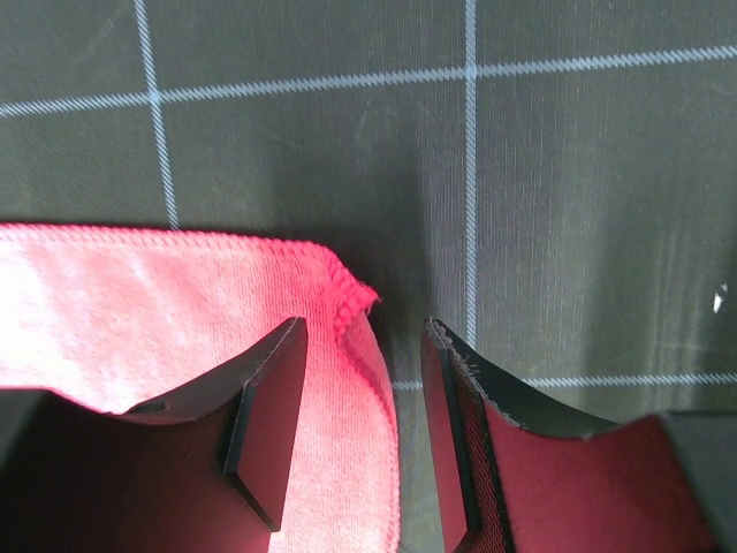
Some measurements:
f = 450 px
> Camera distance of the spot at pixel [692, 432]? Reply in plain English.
Looks like 0.033 meters.
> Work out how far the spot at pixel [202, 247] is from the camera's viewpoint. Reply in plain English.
That's 0.160 meters.
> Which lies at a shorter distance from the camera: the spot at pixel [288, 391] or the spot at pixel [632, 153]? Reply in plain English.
It's the spot at pixel [288, 391].
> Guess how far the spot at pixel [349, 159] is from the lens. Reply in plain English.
The depth is 0.150 meters.
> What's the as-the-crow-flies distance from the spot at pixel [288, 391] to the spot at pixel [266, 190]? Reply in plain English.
My estimate is 0.073 meters.
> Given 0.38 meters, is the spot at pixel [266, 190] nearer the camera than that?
yes
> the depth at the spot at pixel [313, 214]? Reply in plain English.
It's about 0.156 meters away.
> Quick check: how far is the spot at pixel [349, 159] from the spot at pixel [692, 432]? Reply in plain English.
Straight line: 0.131 meters.
